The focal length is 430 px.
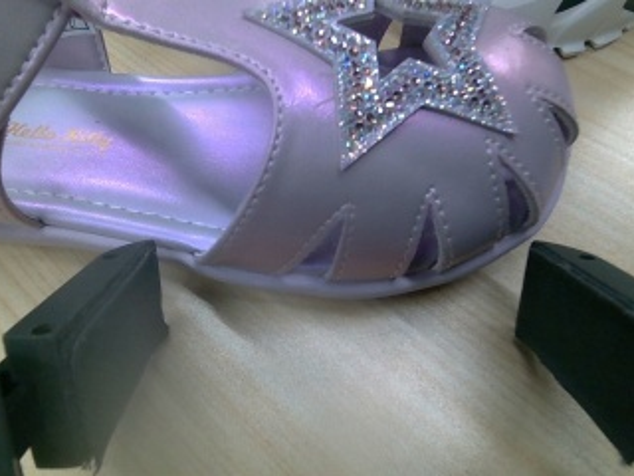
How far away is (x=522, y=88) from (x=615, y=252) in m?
0.06

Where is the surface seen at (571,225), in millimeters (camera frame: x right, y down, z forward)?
(68, -3, 117)

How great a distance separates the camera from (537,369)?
0.323ft

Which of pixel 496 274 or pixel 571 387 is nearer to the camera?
pixel 571 387

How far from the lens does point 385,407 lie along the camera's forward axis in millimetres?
93

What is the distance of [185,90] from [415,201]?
73mm

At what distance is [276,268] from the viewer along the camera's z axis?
0.09m

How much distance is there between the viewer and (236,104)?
11.3 cm

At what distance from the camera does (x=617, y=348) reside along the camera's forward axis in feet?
0.23

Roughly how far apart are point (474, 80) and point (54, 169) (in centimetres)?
10.0

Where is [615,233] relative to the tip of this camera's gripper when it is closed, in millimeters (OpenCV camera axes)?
(74, -10, 3)

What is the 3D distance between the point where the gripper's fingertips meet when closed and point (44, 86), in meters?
0.10

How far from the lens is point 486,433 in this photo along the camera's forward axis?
0.09 m

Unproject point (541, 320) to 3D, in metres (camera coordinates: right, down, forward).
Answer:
(0.044, 0.016, 0.085)

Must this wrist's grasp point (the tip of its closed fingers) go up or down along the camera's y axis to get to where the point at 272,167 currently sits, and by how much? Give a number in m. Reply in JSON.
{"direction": "up", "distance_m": 0.021}

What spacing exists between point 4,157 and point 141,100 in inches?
1.51

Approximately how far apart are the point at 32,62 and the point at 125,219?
40 mm

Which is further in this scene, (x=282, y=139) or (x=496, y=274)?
(x=496, y=274)

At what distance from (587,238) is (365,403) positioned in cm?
7.3

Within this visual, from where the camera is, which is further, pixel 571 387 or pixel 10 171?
pixel 10 171

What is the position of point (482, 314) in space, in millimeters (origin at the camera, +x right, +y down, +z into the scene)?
(39, 18, 104)

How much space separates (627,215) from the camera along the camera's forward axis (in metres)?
0.12

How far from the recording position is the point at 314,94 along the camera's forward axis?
0.244 feet

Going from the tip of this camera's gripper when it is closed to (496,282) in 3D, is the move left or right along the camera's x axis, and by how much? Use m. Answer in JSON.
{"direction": "right", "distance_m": 0.040}

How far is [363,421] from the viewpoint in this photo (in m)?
0.09
